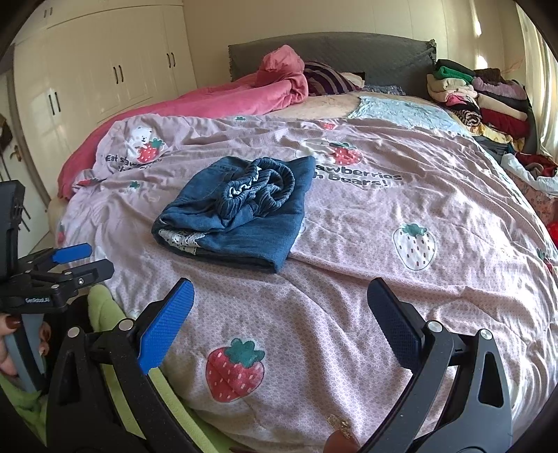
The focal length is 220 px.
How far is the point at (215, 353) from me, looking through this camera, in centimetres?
16.9 cm
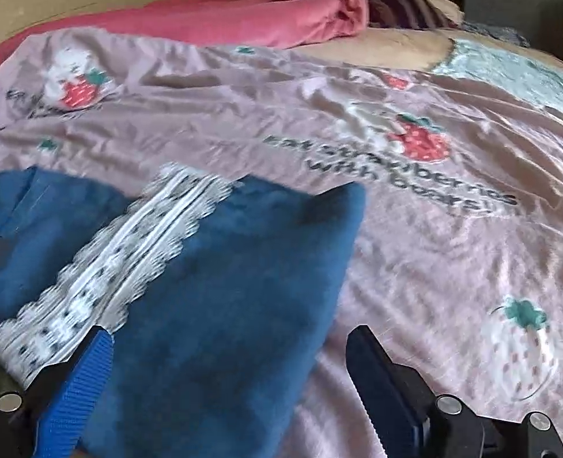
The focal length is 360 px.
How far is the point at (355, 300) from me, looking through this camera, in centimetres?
21.2 cm
